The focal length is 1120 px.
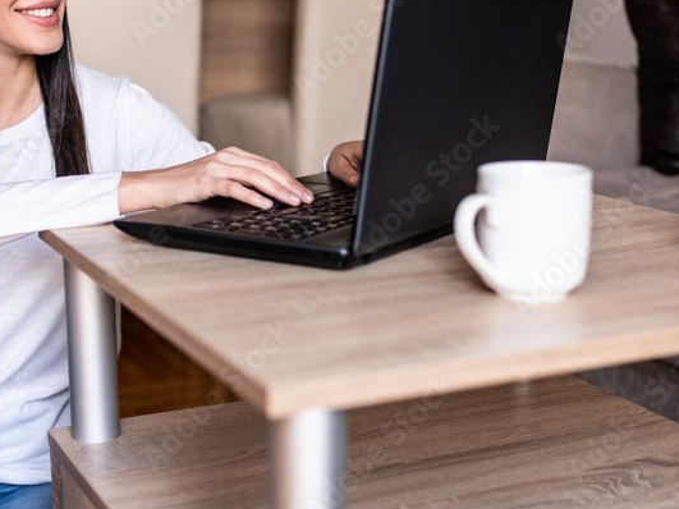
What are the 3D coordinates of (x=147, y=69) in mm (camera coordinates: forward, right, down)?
(2189, -379, -365)

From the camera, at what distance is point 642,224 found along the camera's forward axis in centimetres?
93

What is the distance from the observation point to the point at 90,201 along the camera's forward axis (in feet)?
2.87

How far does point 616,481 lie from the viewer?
0.90m

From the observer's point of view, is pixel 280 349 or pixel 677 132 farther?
pixel 677 132

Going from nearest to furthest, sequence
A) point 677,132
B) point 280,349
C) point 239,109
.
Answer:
point 280,349
point 677,132
point 239,109

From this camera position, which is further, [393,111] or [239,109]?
[239,109]

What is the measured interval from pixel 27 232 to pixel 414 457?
14.5 inches

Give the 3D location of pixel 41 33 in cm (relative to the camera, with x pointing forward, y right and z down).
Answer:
(111, -30, -22)

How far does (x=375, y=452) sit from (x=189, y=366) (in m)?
1.27

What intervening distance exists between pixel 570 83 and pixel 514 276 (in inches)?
58.2

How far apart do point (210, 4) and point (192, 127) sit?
558 millimetres

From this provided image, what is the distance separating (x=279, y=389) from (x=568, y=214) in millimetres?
245

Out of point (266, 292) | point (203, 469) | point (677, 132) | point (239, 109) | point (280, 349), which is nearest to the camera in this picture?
point (280, 349)

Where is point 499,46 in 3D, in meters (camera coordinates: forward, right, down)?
(0.85, 0.12, -0.16)

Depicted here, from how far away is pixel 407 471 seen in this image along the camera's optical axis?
0.91 metres

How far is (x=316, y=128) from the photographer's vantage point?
2344 mm

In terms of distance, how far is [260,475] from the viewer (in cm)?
90

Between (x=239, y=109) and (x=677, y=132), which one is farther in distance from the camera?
(x=239, y=109)

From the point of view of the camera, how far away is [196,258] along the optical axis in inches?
30.8

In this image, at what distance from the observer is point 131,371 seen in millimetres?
2133

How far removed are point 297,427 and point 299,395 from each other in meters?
0.03

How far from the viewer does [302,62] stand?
7.48ft
